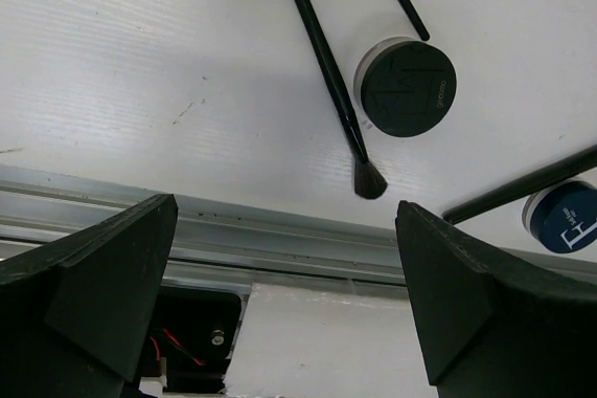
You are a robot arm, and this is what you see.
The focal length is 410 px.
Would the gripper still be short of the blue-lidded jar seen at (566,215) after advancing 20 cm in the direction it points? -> no
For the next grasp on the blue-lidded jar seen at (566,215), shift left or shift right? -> right
